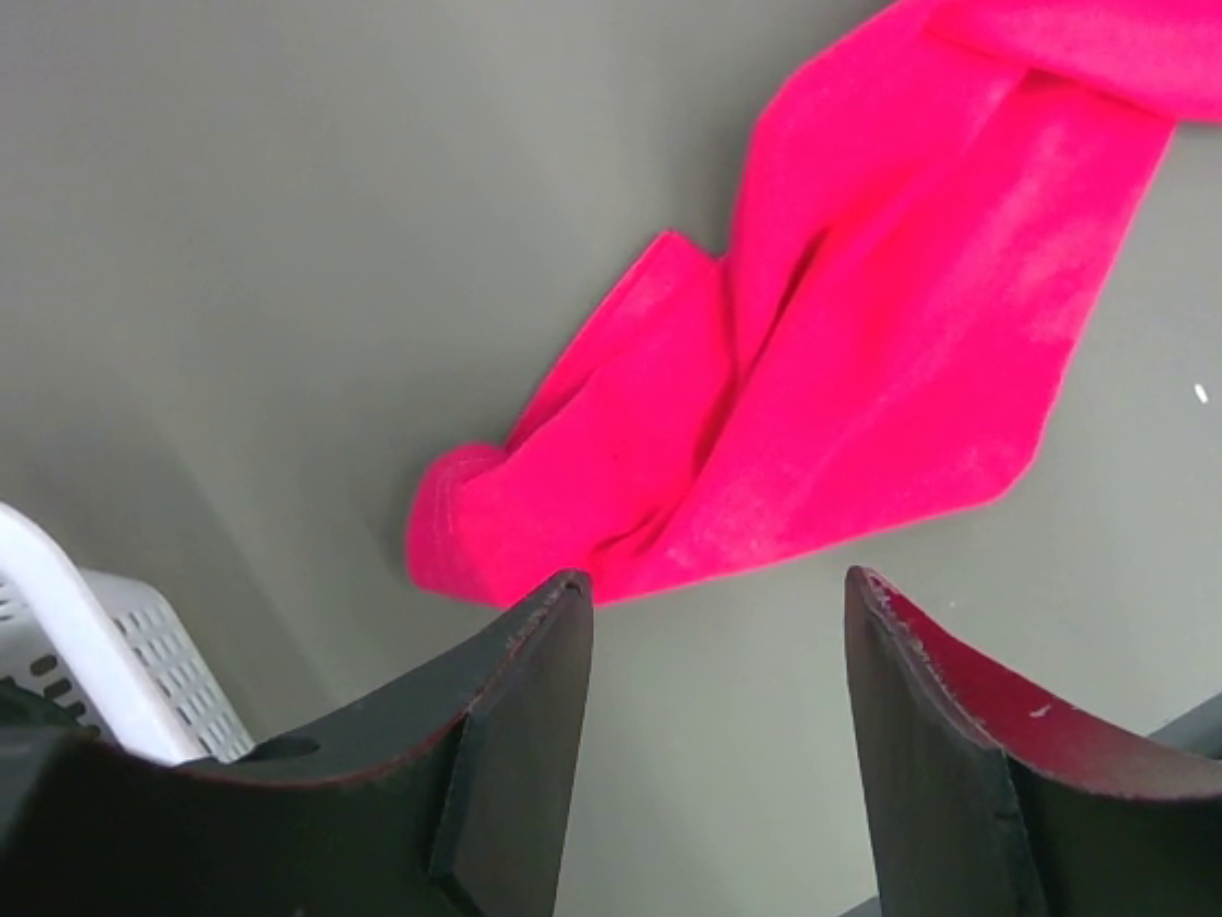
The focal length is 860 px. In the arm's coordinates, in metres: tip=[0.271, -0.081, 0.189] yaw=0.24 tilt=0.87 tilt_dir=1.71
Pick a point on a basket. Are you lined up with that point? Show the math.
Basket: pixel (94, 642)
Where the gripper would land if lowered straight down: (670, 536)
Error right in the image ≈ -0.143 m
Error up in the image ≈ -0.020 m
Image right, in the arm's axes = (cos(yaw), sin(yaw)) = (cos(0.24), sin(0.24)) = (0.971, 0.238)
Image up, in the arm's axes = (-sin(yaw), cos(yaw)) = (-0.238, 0.971)
Move = error right × image right + error up × image up = -0.143 × (0.971, 0.238) + (-0.020) × (-0.238, 0.971) = (-0.134, -0.053) m
New position = tip + move = (0.271, -0.081) + (-0.134, -0.053) = (0.137, -0.134) m
Length of the move = √((-0.134)² + (-0.053)²) = 0.144 m
Lined up (within 0.02 m)? 0.144 ≥ 0.02, so no
